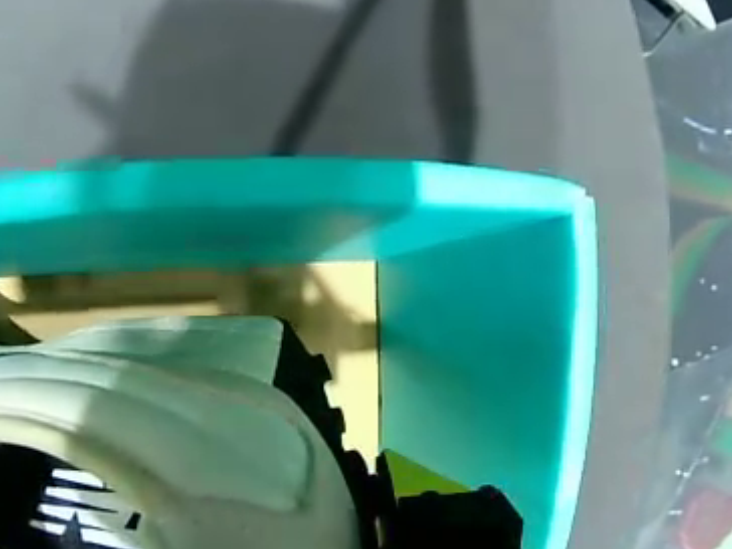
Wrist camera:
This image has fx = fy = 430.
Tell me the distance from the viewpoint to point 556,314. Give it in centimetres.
9.6 centimetres.
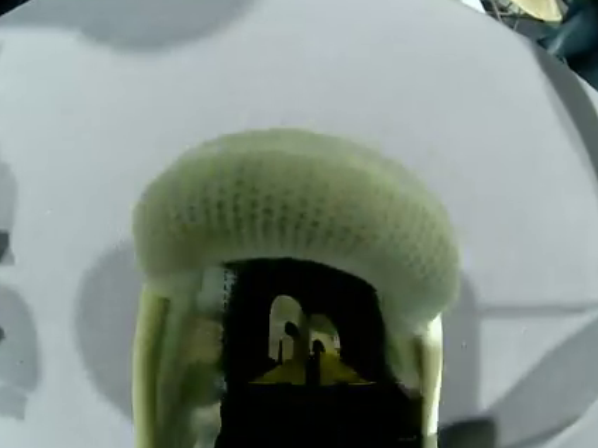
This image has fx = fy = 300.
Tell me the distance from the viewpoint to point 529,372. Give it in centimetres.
14.6 centimetres.
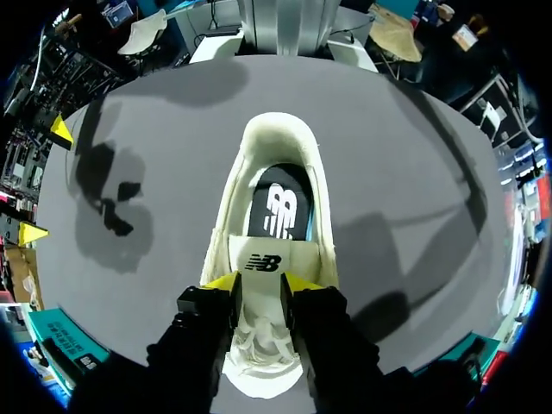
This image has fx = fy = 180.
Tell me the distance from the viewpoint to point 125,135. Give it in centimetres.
23.9 centimetres.
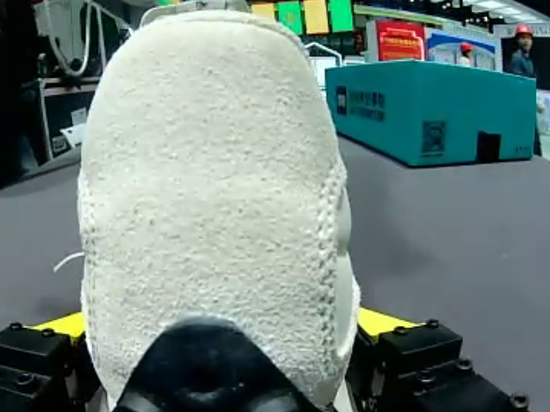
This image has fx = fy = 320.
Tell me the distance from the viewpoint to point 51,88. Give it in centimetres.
160.4 centimetres.
